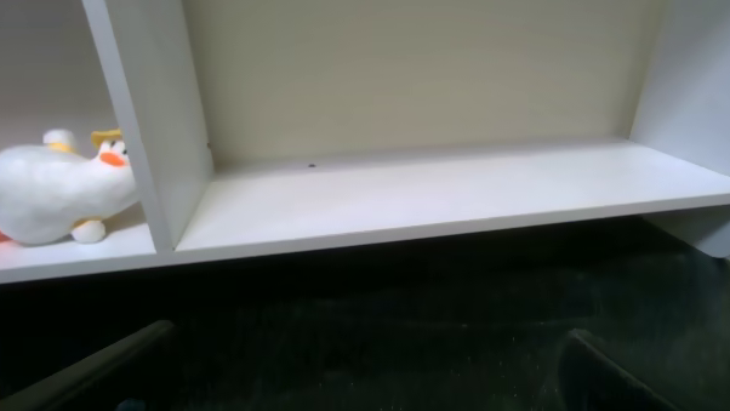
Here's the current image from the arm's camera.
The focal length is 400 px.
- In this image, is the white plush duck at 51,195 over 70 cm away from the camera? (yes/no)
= no
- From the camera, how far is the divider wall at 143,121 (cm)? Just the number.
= 26.8
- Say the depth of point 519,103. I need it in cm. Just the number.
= 49.3
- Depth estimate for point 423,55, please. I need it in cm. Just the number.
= 44.8
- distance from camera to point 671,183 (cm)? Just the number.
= 38.8
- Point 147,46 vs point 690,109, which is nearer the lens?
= point 147,46
